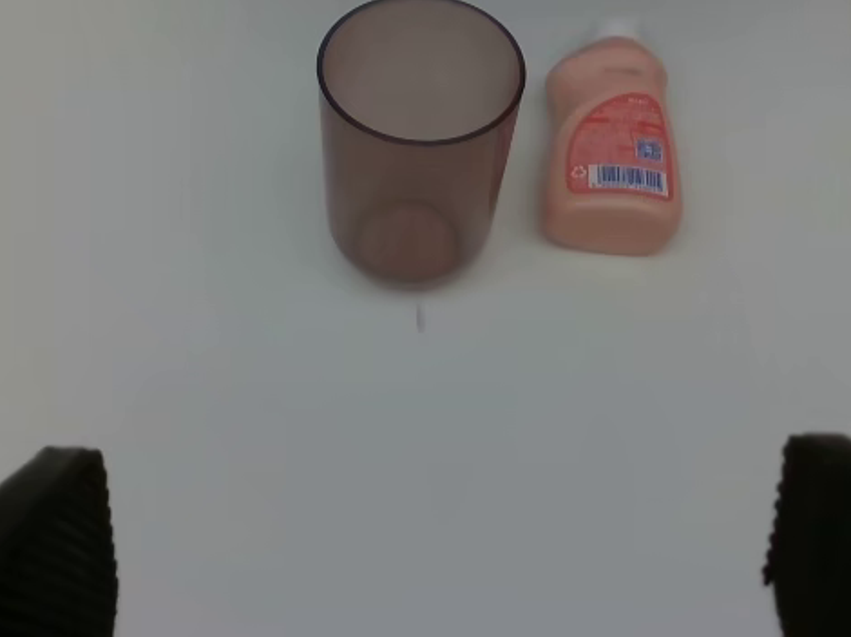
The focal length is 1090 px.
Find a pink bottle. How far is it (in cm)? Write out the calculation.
Pixel: (612, 194)
Opposite edges: (554, 139), (672, 139)
Size in the image = 672 - 554 = 118 px
Actual size ≈ 4.7 cm
Depth = focal length · actual size / size in the image = 1090 · 4.7 / 118 = 43.4 cm
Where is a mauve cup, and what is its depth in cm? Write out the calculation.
Pixel: (420, 75)
Opposite edges: (323, 139), (511, 139)
Size in the image = 511 - 323 = 188 px
Actual size ≈ 6.2 cm
Depth = focal length · actual size / size in the image = 1090 · 6.2 / 188 = 35.9 cm
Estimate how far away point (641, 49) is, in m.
0.468
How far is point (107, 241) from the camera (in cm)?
42.9
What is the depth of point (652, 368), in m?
0.407
